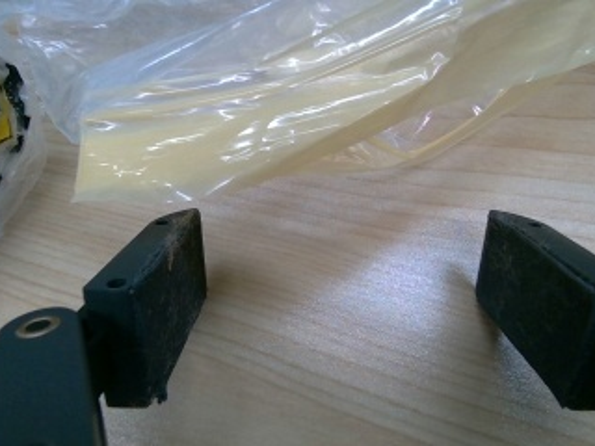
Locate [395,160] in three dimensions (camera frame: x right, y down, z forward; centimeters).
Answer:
(3.0, -1.9, 12.3)

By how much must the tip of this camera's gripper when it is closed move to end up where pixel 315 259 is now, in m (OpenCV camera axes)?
(-0.007, 0.003, -0.004)

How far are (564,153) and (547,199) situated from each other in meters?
0.02

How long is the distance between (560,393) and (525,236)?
0.090 ft

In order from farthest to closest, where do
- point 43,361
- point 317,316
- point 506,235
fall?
1. point 317,316
2. point 506,235
3. point 43,361

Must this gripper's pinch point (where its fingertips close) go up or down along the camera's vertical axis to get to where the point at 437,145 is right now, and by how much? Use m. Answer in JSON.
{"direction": "up", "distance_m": 0.031}

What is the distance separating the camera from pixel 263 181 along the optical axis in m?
0.12

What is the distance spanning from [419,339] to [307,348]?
2.7 centimetres

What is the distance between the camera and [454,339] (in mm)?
98

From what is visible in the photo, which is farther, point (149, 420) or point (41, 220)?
point (41, 220)

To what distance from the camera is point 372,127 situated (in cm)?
12.3

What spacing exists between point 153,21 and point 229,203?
0.276 feet

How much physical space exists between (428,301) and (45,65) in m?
0.14

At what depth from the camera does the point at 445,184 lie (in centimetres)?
11.9

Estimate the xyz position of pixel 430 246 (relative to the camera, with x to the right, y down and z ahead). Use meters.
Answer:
(0.036, 0.006, 0.110)

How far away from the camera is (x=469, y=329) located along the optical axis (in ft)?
0.32

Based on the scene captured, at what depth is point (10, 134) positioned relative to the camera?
9.6 centimetres

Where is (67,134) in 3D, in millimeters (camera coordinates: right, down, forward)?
(-67, -26, 119)

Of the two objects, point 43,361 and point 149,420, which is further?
point 149,420

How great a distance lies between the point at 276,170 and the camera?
11.6 cm

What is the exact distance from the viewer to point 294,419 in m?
0.09

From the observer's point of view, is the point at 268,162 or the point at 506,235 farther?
the point at 268,162

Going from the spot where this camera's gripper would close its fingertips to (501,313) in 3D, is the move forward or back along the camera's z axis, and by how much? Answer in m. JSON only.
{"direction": "back", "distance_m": 0.030}

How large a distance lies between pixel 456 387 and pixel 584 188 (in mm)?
73

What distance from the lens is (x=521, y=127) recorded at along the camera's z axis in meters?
0.13

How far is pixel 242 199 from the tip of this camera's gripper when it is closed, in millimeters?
31

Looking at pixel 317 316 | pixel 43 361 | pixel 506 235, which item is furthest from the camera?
pixel 317 316
